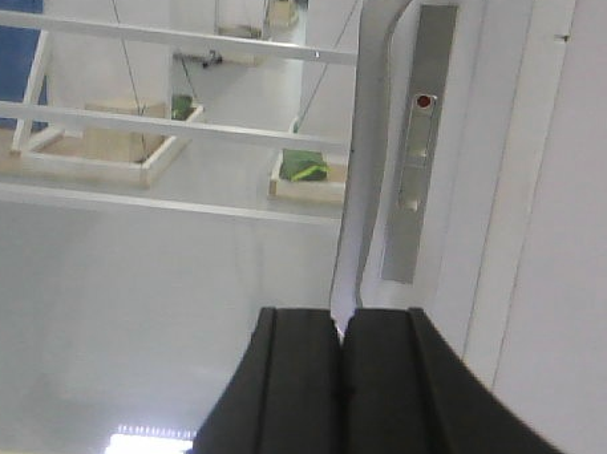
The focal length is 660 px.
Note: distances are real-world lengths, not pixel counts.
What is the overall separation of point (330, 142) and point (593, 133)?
7.67 inches

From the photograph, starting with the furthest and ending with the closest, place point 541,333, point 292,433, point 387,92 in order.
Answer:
point 541,333
point 387,92
point 292,433

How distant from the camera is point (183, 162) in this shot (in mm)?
514

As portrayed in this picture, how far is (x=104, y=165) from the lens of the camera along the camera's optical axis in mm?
520

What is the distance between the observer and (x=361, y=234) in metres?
0.471

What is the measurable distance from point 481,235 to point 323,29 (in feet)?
0.650

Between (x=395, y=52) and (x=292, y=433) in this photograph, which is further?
(x=395, y=52)

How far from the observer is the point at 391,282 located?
51.0 cm

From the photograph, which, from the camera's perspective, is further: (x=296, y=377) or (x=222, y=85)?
(x=222, y=85)

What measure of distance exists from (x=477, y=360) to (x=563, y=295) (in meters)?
0.092

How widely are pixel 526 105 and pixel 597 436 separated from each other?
12.48 inches

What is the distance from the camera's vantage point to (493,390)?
57.9 centimetres

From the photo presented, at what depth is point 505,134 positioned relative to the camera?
46.7cm

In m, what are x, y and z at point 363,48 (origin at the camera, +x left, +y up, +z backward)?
(-0.038, 0.115, -0.415)

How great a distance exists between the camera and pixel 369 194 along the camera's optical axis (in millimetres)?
455

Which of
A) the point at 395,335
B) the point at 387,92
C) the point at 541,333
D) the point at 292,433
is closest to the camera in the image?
the point at 292,433

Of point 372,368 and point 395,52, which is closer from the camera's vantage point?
point 372,368

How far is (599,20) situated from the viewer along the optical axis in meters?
0.436

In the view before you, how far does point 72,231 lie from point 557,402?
17.24 inches

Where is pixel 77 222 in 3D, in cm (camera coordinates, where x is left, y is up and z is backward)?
(18.4, 0.4, -54.9)

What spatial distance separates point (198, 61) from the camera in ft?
1.557

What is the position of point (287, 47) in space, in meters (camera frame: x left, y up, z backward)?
(0.012, 0.130, -0.467)

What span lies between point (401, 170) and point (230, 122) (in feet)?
0.439
